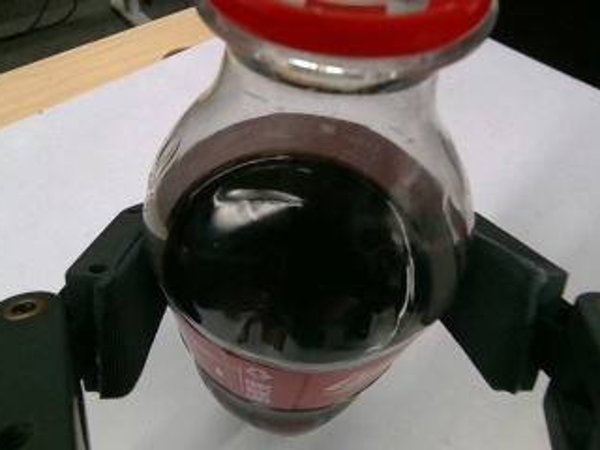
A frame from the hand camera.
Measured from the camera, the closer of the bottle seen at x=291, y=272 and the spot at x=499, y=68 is the bottle seen at x=291, y=272.
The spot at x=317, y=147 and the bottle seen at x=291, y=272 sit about 0.021 m from each other.
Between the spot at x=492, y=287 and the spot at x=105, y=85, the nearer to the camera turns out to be the spot at x=492, y=287.
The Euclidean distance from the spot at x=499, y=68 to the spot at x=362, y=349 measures 0.405 m.
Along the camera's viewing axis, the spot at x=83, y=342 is 0.073 m out.
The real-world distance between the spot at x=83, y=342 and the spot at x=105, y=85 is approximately 0.297 m.
